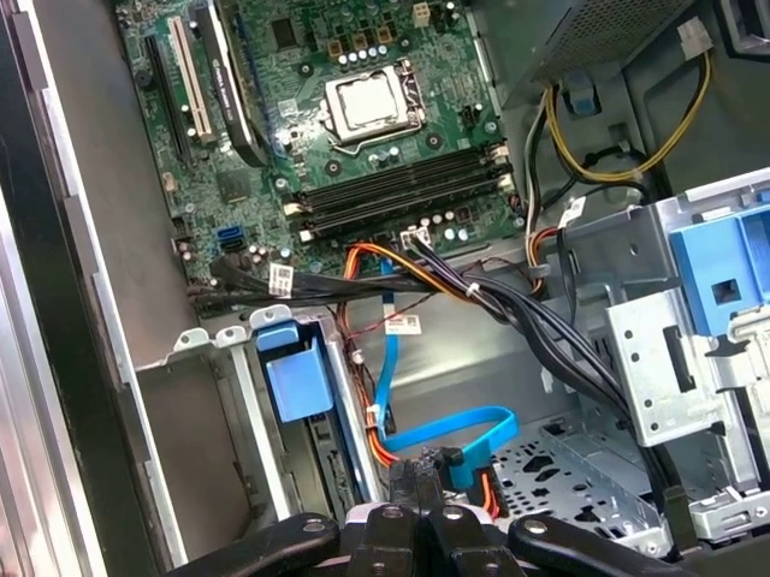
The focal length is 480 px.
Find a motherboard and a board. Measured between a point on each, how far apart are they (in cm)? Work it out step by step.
Motherboard: at (317, 126), depth ≈ 34.2 cm
Board: at (214, 192), depth ≈ 33.8 cm
Gap in the image plane ≈ 8.7 cm
Depth gap = 34.2 − 33.8 = 0.4 cm
Straight-line distance = √(gap in the image plane² + depth gap²) = √(8.7² + 0.4²) = 8.7 cm
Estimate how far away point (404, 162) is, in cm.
34.4
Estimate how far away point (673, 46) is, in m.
0.296
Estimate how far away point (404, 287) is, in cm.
29.0
